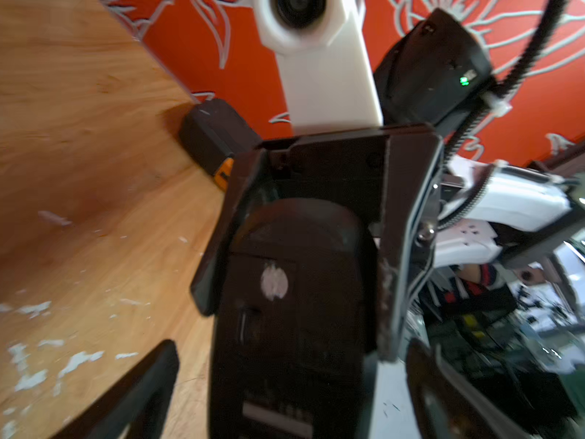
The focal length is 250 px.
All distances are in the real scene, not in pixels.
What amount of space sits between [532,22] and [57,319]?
2.607ft

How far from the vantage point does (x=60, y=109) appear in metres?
0.323

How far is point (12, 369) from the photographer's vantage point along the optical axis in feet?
0.647

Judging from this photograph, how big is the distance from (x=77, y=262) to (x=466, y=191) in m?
0.416

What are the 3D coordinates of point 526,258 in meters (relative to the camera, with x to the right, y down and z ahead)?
(0.312, 0.048, 0.335)

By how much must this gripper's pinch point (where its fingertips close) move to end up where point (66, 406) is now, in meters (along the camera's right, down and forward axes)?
(-0.189, 0.100, 0.112)

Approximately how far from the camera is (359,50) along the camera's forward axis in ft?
0.388

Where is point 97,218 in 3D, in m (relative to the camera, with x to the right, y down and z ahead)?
(-0.236, -0.001, 0.294)

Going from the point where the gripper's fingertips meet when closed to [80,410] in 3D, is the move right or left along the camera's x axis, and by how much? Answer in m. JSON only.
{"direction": "left", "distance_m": 0.181}

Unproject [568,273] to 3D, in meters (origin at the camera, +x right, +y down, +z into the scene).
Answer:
(0.377, 0.068, 0.344)

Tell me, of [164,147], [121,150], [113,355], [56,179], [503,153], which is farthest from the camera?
[503,153]

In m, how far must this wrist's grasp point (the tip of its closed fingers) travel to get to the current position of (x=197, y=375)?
0.254

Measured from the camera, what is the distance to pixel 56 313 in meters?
0.230

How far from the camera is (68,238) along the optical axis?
0.866ft

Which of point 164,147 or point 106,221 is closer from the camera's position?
point 106,221

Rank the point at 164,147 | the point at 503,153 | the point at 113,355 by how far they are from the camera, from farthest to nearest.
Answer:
1. the point at 503,153
2. the point at 164,147
3. the point at 113,355

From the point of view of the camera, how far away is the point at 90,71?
0.386 meters

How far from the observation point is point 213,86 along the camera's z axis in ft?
2.000

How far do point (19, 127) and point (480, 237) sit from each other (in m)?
0.580

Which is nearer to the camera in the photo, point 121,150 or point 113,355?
point 113,355

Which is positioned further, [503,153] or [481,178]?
[503,153]

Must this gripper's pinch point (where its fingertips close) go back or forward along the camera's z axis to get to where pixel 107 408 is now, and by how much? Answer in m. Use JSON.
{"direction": "back", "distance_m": 0.035}

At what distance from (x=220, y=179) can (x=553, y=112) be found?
669 mm

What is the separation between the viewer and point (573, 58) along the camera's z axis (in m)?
0.445

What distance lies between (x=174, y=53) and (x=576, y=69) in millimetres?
828

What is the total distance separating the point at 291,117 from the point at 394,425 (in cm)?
59.2

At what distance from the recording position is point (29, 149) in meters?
0.276
